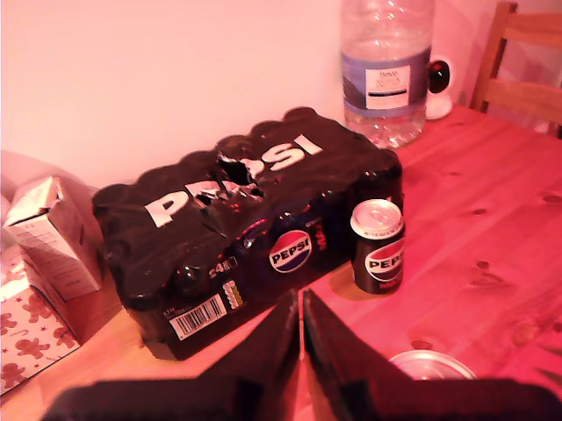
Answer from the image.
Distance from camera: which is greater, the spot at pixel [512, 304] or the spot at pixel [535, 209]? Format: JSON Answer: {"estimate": "spot at pixel [535, 209]"}
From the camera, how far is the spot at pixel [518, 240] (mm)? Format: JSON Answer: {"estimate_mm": 547}
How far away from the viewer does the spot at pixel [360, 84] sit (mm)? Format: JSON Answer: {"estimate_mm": 691}
